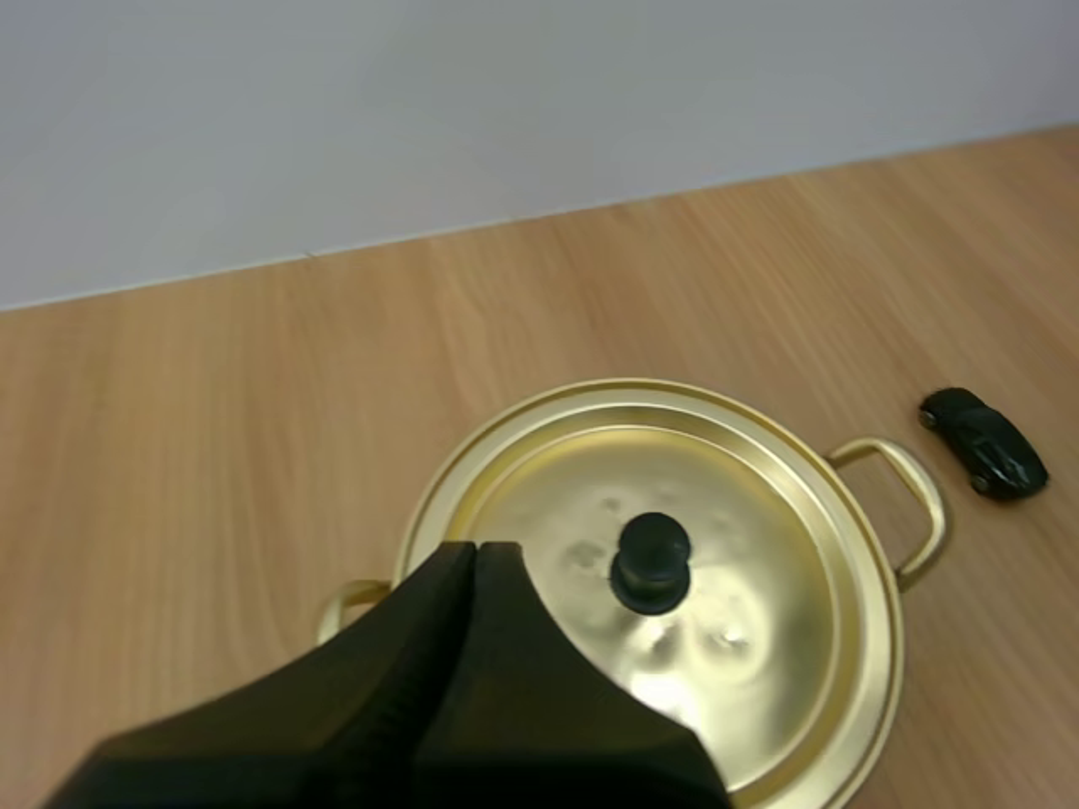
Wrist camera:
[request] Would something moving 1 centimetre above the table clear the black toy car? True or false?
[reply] false
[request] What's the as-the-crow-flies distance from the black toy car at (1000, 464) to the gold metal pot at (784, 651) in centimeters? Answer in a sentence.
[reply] The direct distance between the black toy car at (1000, 464) and the gold metal pot at (784, 651) works out to 18.5 centimetres.
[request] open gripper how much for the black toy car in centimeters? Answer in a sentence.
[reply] A grasp on the black toy car requires a jaw opening of about 3.1 centimetres.
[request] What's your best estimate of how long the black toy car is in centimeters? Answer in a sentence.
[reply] Taking its longest dimension, the black toy car measures about 6.4 centimetres.
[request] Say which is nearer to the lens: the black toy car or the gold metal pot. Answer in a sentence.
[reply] Weighing the black toy car against the gold metal pot for camera distance, the nearer is the gold metal pot.
